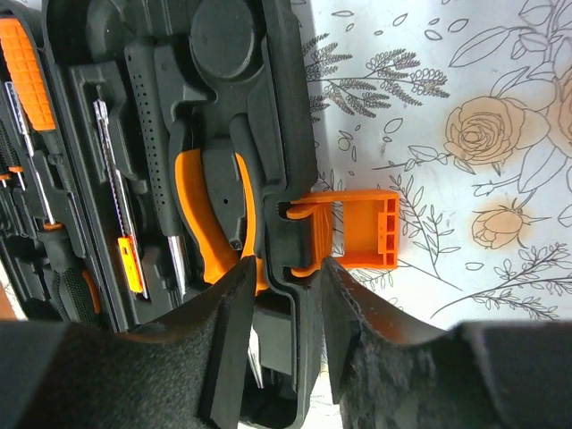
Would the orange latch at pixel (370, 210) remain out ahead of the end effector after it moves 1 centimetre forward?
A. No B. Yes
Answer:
B. Yes
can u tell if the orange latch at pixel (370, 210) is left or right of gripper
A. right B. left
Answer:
A. right
